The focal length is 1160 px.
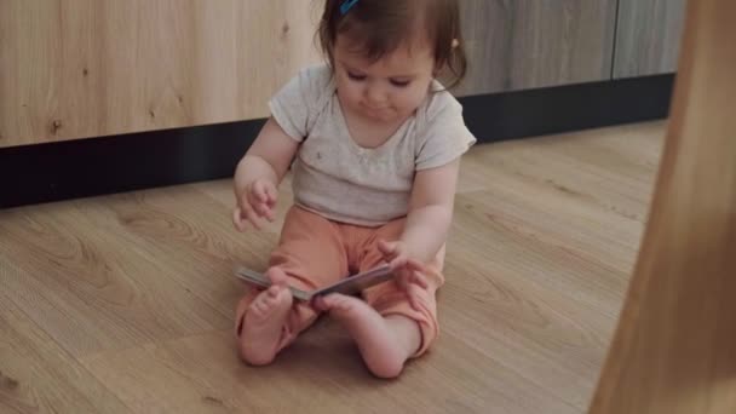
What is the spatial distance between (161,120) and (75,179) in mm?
187

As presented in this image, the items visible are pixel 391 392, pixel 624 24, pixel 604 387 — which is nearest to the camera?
pixel 604 387

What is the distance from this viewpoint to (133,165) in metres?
1.89

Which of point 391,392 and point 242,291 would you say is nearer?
point 391,392

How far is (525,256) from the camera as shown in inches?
65.6

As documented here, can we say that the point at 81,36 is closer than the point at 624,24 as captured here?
Yes

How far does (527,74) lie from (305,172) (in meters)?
0.78

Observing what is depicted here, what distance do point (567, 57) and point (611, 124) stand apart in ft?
0.97

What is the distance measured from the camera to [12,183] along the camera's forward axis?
1.78 meters

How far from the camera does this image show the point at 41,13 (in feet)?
5.28

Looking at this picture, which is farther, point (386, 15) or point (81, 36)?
point (81, 36)

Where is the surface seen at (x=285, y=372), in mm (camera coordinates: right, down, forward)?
(-92, 184, 1287)

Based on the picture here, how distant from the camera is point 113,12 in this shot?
1667 mm

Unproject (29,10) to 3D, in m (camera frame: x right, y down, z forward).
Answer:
(-0.47, -0.27, 1.60)

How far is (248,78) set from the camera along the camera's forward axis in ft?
5.99

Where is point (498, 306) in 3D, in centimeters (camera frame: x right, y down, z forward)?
(17, 13, 149)

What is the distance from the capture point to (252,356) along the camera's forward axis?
1.29m

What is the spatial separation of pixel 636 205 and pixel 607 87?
0.51m

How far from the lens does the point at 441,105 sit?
1.44m

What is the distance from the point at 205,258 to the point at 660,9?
1.10m

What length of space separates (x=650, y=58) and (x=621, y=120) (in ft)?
0.63

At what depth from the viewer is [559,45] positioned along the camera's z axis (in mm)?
2162

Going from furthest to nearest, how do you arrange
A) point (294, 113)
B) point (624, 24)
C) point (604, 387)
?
1. point (624, 24)
2. point (294, 113)
3. point (604, 387)
